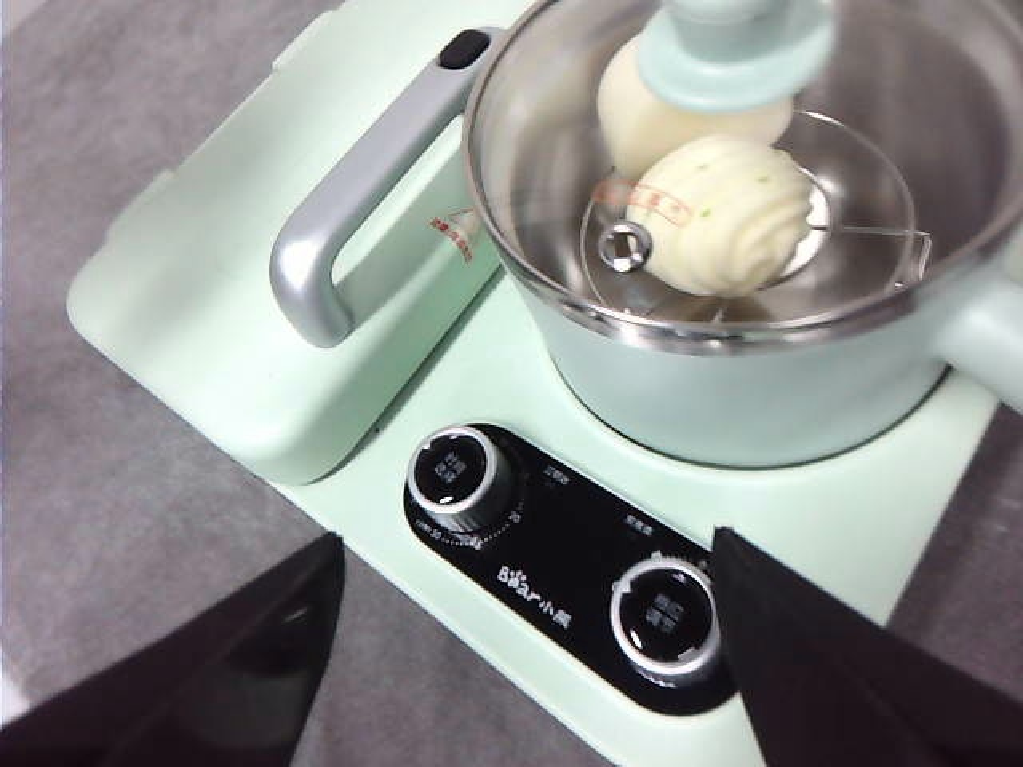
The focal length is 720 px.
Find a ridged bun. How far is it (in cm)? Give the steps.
Position in the image: (721, 210)
Edges: (628, 205), (809, 226)
Span in pixels = sqrt((809 - 628)**2 + (226 - 205)**2) = 182 px
Real span ~ 5.6 cm
Depth = focal length * real span / span in pixels = 720 * 5.6 / 182 = 22.2 cm
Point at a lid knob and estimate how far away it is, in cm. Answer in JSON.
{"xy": [728, 48], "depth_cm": 17.6}
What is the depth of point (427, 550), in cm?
25.8
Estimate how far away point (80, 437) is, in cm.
40.2
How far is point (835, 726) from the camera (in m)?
0.081
